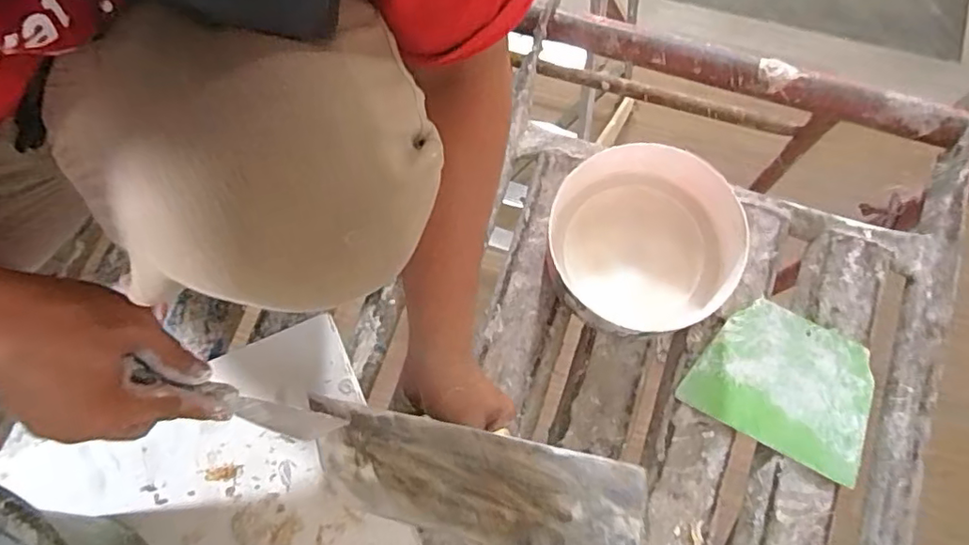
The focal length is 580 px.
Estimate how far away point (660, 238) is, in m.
0.540
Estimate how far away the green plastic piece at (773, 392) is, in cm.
55.9
